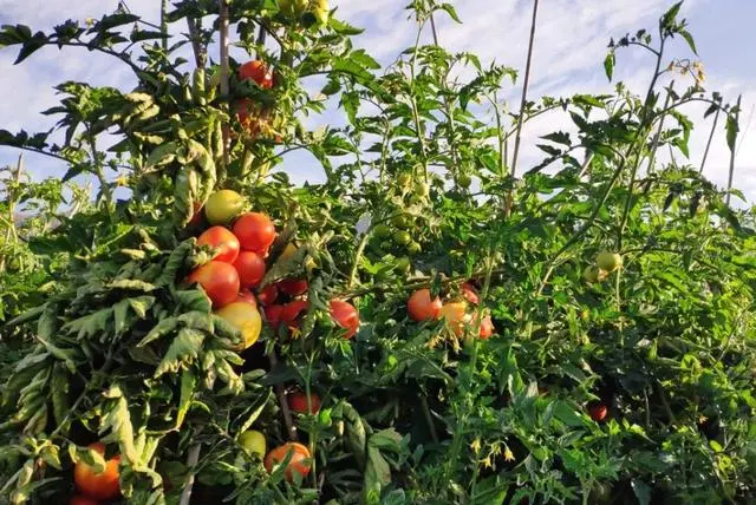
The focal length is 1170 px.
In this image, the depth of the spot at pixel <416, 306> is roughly 1.78 m.
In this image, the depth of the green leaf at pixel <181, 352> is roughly 1.43 m.
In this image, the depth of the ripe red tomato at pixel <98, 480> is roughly 1.49 m.
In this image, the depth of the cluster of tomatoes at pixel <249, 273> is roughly 1.63 m.
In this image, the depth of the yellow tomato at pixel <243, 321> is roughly 1.55 m.
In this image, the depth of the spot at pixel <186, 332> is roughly 1.45 m.
